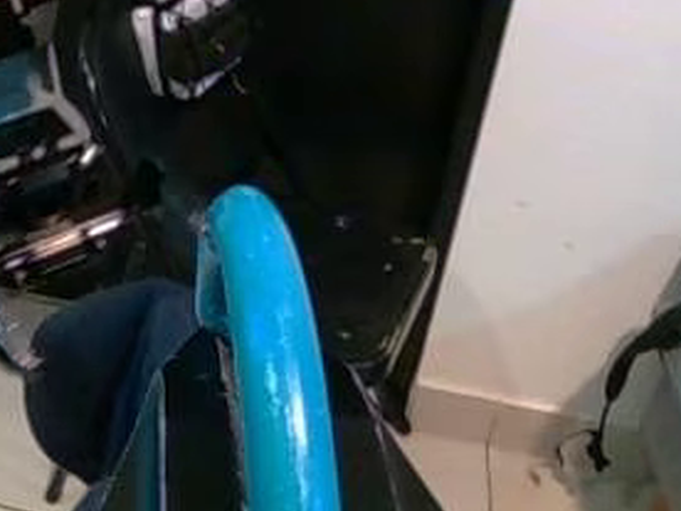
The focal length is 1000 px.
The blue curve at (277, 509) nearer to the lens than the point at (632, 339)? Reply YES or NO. YES
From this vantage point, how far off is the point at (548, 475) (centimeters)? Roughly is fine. 150 centimeters
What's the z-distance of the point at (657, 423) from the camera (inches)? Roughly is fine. 53 inches
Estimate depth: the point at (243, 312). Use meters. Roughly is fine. 0.07 meters
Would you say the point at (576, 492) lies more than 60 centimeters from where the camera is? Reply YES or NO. YES
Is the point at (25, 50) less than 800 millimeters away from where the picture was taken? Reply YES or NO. YES
